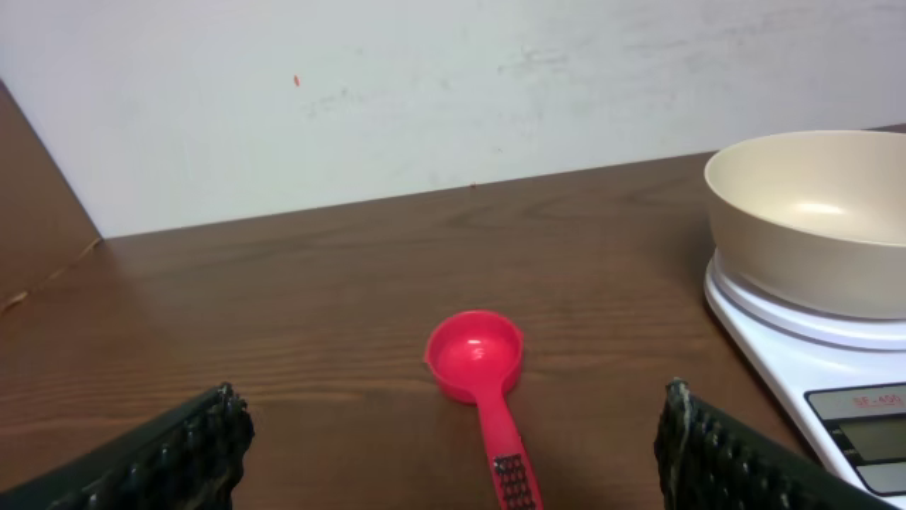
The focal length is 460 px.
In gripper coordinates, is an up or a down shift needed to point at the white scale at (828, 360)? Shift down.
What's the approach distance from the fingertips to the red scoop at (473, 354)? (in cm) Looks like 19.2 cm.
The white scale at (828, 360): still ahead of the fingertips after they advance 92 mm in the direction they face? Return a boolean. True
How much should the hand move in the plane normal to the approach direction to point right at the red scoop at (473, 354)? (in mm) You'd move 12 mm right and 135 mm down.
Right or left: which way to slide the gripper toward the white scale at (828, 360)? The answer is right.
